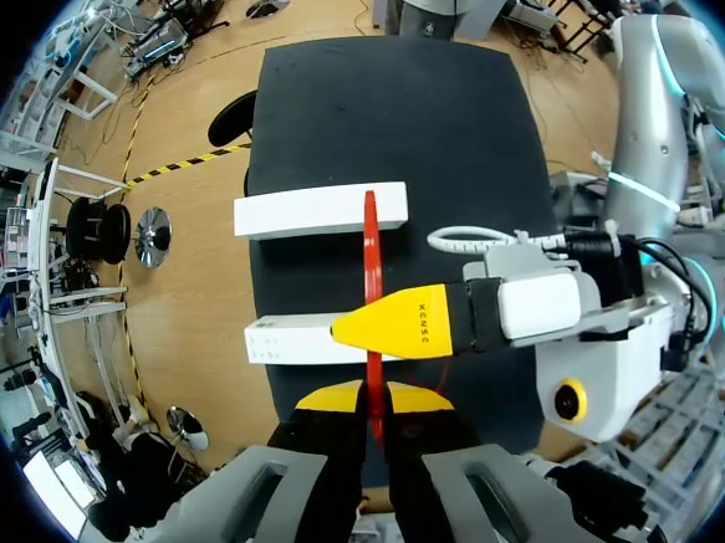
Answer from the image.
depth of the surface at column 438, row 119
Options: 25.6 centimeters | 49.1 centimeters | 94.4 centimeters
49.1 centimeters
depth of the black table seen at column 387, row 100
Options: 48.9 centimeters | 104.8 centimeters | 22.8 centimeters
48.9 centimeters
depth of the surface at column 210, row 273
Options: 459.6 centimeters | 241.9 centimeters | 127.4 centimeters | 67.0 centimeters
127.4 centimeters
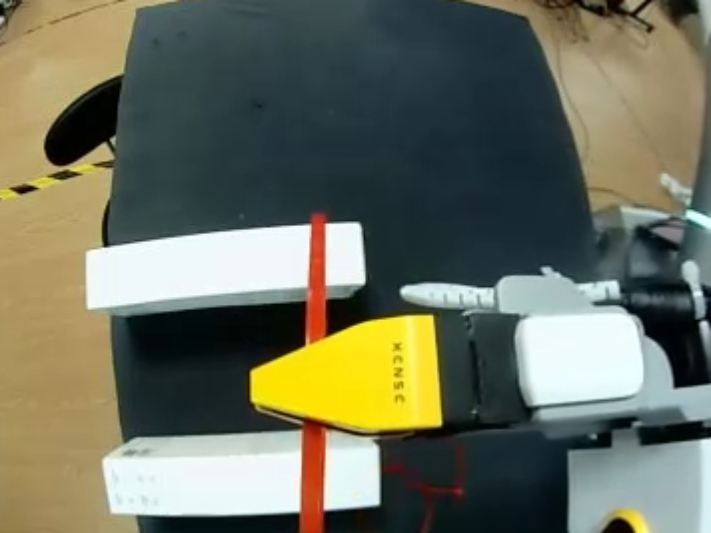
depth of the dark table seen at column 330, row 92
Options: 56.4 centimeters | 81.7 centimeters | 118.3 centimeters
56.4 centimeters
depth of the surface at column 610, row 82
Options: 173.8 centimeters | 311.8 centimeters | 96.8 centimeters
173.8 centimeters
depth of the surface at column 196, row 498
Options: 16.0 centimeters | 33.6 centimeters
33.6 centimeters
